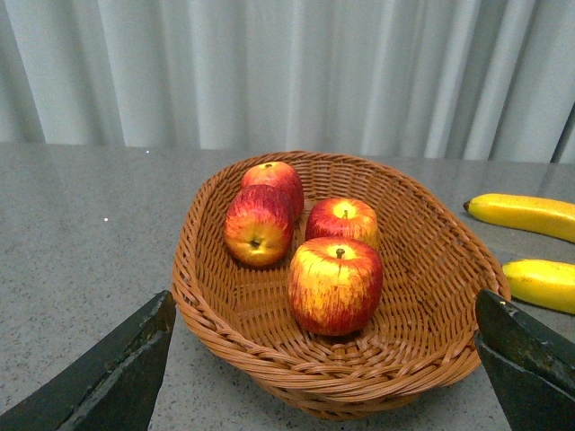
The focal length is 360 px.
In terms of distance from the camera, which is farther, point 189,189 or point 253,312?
point 189,189

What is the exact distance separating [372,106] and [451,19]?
0.175 m

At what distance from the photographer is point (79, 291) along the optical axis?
0.320 meters

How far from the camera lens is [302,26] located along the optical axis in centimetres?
56.2

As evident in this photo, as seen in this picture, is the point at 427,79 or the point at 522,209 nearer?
the point at 522,209

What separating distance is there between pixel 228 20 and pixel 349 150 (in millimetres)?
308

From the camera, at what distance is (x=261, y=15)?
1.896 feet

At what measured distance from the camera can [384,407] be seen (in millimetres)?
199

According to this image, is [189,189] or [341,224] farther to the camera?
[189,189]

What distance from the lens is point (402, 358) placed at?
253 mm

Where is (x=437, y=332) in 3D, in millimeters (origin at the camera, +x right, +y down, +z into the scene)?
(113, 84, 266)

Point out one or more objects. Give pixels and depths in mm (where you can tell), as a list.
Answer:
- apples (335, 282): 228 mm
- basket (216, 304)

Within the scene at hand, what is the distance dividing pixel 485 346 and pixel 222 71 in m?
0.614

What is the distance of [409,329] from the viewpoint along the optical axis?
0.279m

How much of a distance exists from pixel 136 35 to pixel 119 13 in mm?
37

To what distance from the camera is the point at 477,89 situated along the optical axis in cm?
62.8

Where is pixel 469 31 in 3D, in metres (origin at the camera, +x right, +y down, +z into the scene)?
(0.285, -0.295, 0.555)

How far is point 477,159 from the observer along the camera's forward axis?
2.206 feet
